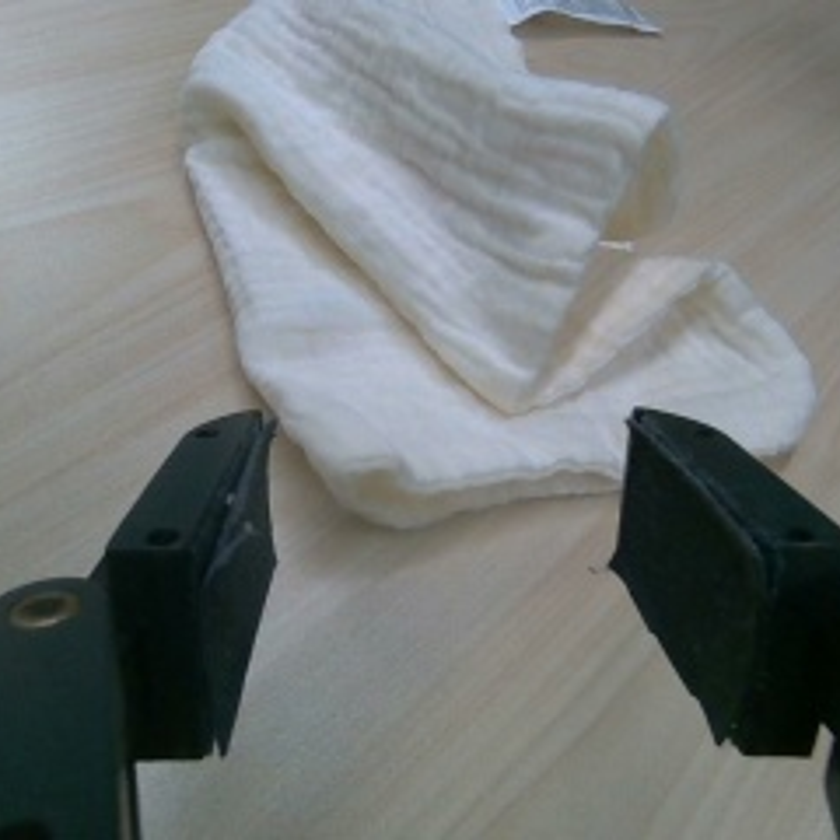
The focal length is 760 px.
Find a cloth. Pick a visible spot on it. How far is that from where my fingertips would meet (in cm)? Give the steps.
Where the fingertips would meet: pixel (443, 463), depth ≈ 11.2 cm
Cloth: pixel (421, 183), depth ≈ 20.1 cm
Forward = object depth - fingertip depth = 20.1 - 11.2 = 8.9 cm
Right of the fingertips ≈ 0.3 cm
Down from the fingertips ≈ -6.9 cm
Straight-line distance = √(forward² + right² + down²) = √(8.9² + 0.3² + (-6.9)²) = 11.3 cm
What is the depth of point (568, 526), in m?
0.179
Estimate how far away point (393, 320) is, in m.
0.206
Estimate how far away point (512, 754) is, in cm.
14.4
